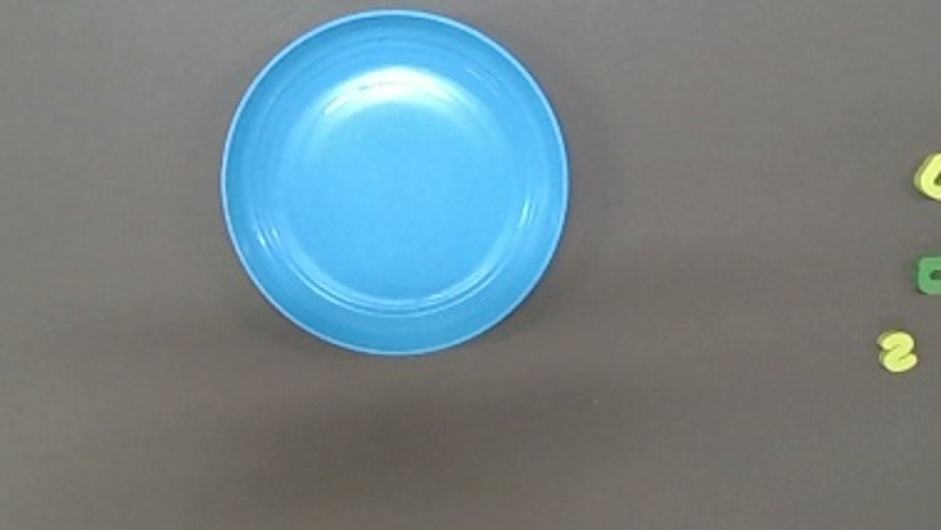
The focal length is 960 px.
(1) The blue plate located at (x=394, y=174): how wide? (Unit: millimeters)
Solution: 197 mm.
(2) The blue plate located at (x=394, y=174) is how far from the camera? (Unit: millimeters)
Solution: 567 mm.
